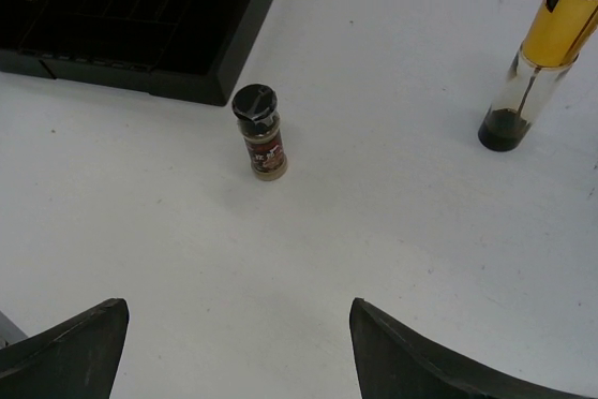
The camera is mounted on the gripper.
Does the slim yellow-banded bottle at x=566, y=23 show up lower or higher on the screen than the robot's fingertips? The slim yellow-banded bottle at x=566, y=23 is higher in the picture.
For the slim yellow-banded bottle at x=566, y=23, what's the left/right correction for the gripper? The sideways correction needed to align the end effector with the slim yellow-banded bottle at x=566, y=23 is 224 millimetres right.
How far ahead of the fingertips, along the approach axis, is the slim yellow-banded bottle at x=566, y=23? Projected onto the approach axis, the distance from the fingertips to the slim yellow-banded bottle at x=566, y=23 comes to 236 millimetres.
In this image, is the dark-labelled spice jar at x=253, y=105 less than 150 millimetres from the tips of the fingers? no
